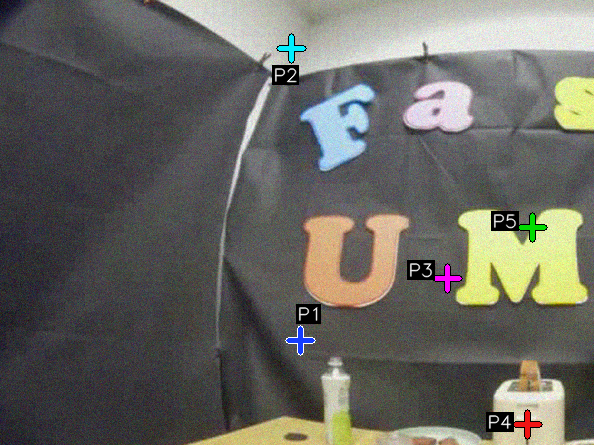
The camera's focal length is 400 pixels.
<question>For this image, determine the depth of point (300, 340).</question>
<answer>Roughly 40.0 inches.</answer>
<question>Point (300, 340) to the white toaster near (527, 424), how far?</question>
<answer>Estimated: 25.9 inches.</answer>
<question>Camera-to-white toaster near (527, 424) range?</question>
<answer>Close to 17.5 inches.</answer>
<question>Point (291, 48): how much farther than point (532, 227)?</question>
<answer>32.5 inches.</answer>
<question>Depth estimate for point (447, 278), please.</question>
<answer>It's about 35.2 inches away.</answer>
